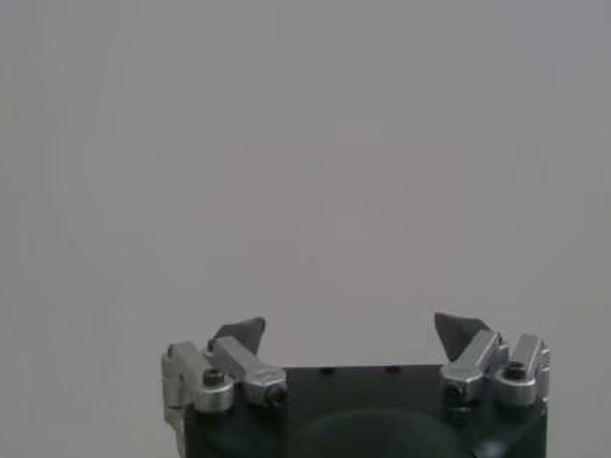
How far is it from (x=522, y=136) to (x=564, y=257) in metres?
0.128

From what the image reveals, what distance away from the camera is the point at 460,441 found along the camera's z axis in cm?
12.8

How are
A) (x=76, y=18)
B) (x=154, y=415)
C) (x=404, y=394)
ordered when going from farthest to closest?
(x=76, y=18) → (x=154, y=415) → (x=404, y=394)

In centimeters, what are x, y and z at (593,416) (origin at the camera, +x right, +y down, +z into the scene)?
(25.9, 16.9, 39.4)

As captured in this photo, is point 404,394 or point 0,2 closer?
point 404,394

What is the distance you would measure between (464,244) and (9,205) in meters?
0.450

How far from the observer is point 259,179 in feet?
1.537

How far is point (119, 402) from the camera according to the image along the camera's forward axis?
0.443m

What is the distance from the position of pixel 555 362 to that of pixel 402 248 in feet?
0.574

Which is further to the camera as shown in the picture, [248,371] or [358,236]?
[358,236]

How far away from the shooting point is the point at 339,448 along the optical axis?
0.124 meters

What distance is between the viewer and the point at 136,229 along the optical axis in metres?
0.469

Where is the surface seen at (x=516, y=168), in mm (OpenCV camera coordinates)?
(215, -61, 454)

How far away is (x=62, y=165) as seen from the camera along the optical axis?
47.7cm

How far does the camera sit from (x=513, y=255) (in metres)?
0.436

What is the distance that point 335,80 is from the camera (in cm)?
47.8

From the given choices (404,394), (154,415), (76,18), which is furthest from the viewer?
(76,18)

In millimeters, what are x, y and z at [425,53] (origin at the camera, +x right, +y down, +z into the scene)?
(126, -183, 472)

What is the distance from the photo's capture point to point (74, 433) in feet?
1.446

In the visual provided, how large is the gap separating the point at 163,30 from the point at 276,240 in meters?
0.254

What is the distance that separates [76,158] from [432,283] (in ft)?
1.227

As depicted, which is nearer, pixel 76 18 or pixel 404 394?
pixel 404 394

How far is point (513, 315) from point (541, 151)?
17.0 cm
